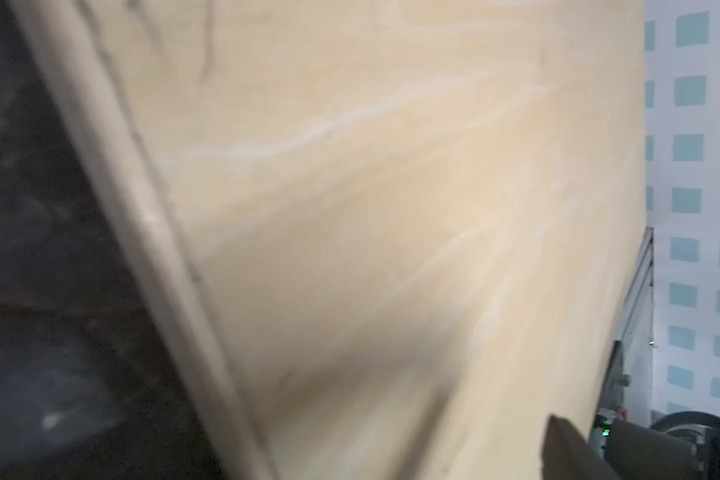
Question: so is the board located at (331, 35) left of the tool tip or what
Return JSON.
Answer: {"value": true}

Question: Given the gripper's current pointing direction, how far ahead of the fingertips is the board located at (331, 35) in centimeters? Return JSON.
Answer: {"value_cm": 1.0}

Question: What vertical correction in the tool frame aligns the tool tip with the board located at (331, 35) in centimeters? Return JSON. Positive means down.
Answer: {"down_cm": -8.1}

